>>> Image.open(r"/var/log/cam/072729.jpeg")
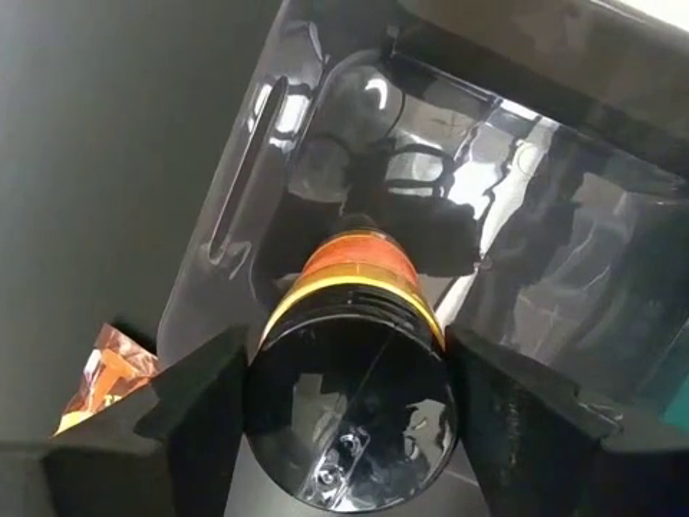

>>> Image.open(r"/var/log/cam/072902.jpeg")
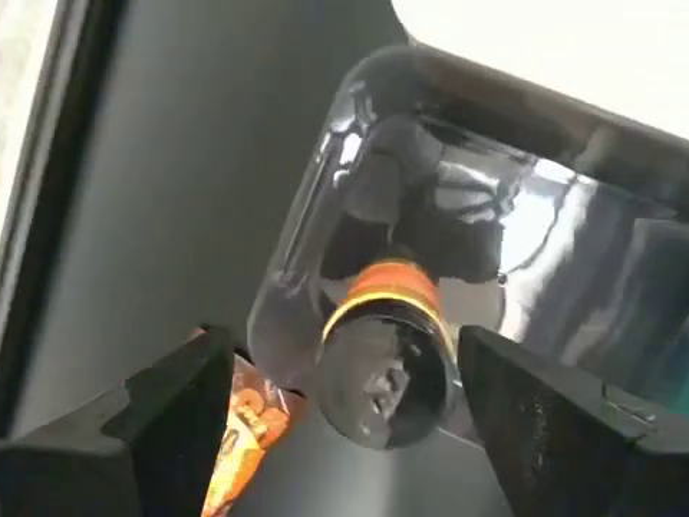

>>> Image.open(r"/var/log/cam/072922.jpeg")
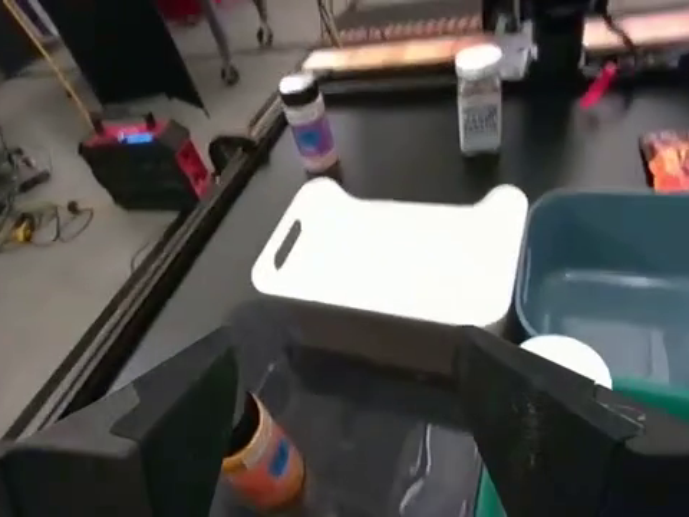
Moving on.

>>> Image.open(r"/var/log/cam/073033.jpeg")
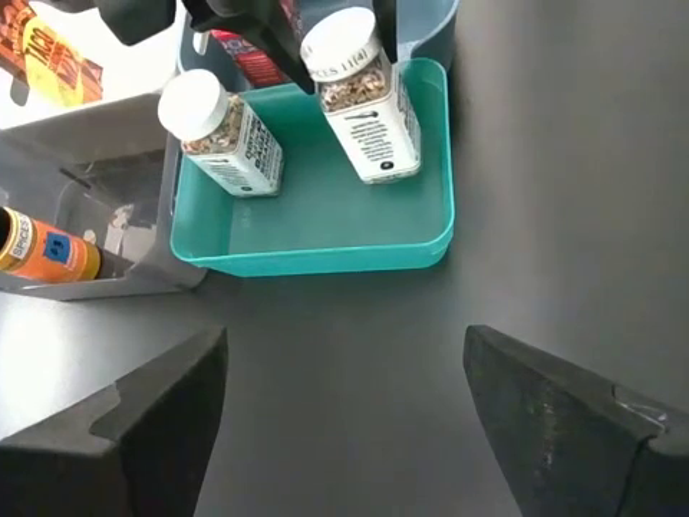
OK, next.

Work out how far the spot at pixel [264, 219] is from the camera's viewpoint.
~14.6 inches
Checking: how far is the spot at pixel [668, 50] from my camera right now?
~13.1 inches
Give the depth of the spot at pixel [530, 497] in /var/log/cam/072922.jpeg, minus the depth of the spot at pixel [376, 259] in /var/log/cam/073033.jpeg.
-8.8 inches
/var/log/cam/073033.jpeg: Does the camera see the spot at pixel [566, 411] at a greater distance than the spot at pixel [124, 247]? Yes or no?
no
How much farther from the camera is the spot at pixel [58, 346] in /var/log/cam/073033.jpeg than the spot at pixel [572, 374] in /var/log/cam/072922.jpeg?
12.2 inches
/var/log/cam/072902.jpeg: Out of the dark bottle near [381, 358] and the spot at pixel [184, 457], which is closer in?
the spot at pixel [184, 457]
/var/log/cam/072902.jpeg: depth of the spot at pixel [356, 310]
~6.0 inches
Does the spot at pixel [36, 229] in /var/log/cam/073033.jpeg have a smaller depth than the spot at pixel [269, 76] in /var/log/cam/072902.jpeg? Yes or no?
no
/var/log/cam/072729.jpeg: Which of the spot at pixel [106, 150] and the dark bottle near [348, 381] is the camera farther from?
the spot at pixel [106, 150]
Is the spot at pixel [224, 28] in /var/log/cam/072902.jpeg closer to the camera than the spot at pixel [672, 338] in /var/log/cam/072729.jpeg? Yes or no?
no
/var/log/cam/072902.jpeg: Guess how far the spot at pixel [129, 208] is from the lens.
~10.6 inches
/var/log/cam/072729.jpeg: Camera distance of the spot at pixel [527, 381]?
~3.1 inches
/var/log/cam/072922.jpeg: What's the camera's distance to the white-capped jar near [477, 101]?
~19.5 inches
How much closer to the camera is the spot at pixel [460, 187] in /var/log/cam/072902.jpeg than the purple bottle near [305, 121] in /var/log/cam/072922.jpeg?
11.8 inches
